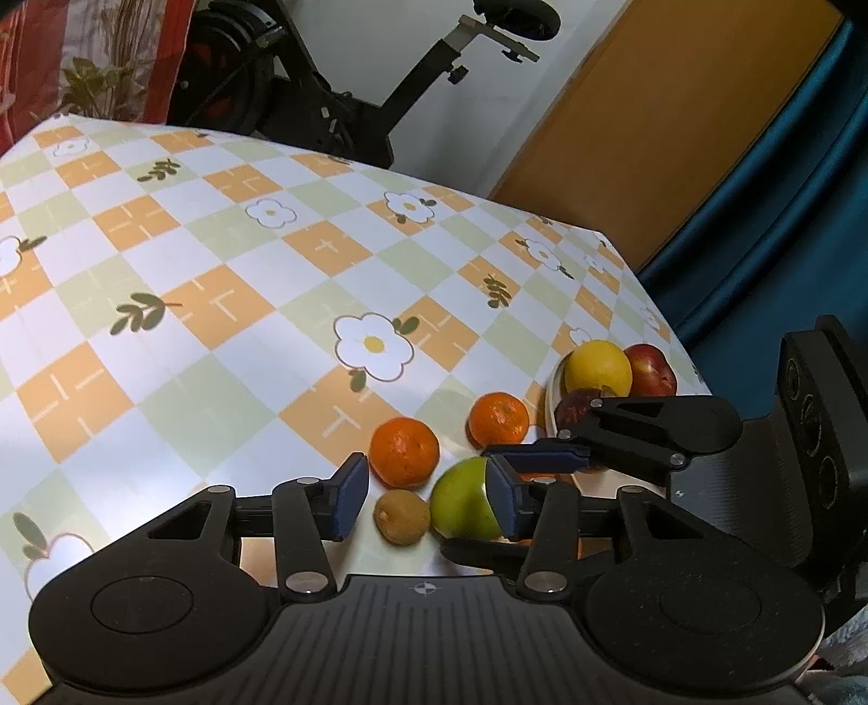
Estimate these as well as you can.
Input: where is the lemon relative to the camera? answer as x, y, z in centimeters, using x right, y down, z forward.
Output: (12.5, 0.2, 27.9)
